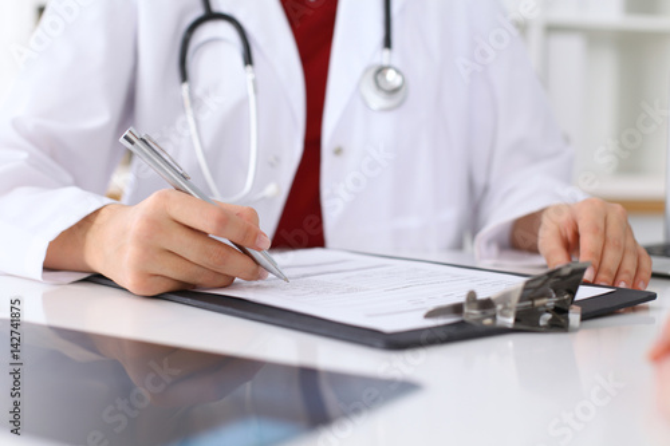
The physical length of the black clipboard at pixel 381,336 comes to roughly 311mm.
The picture puts the clipboard clip at pixel 525,304 at a depth of 576mm.
